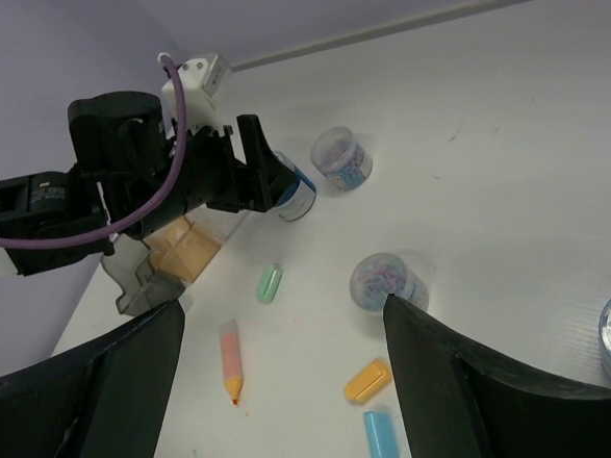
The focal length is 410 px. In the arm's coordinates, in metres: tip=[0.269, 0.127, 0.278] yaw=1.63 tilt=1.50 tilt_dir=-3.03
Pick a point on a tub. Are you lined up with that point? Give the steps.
Tub: at (387, 281)
Where the gripper would land if lowered straight down: (474, 429)
Offset right in the image ≈ -0.034 m
Offset up in the image ≈ 0.120 m
Image right, in the arm's axes = (cos(yaw), sin(yaw)) = (cos(1.63), sin(1.63)) = (-0.059, 0.998)
Image up, in the arm's axes = (-sin(yaw), cos(yaw)) = (-0.998, -0.059)
Move = offset right · image right + offset up · image up = -0.034 · (-0.059, 0.998) + 0.120 · (-0.998, -0.059) = (-0.118, -0.041) m
Target = tip + move = (0.269, 0.127) + (-0.118, -0.041) = (0.151, 0.086) m
Distance to move = √((-0.118)² + (-0.041)²) = 0.125 m
Lined up (within 0.02 m)? 0.125 ≥ 0.02, so no
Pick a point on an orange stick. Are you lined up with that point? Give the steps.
Orange stick: at (231, 359)
Where the gripper would land if lowered straight down: (474, 429)
Offset right in the image ≈ -0.254 m
Offset up in the image ≈ 0.107 m
Image right, in the arm's axes = (cos(yaw), sin(yaw)) = (cos(1.63), sin(1.63)) = (-0.059, 0.998)
Image up, in the arm's axes = (-sin(yaw), cos(yaw)) = (-0.998, -0.059)
Move = offset right · image right + offset up · image up = -0.254 · (-0.059, 0.998) + 0.107 · (-0.998, -0.059) = (-0.092, -0.260) m
Target = tip + move = (0.269, 0.127) + (-0.092, -0.260) = (0.177, -0.133) m
Distance to move = √((-0.092)² + (-0.260)²) = 0.276 m
Lined up (within 0.02 m)? 0.276 ≥ 0.02, so no
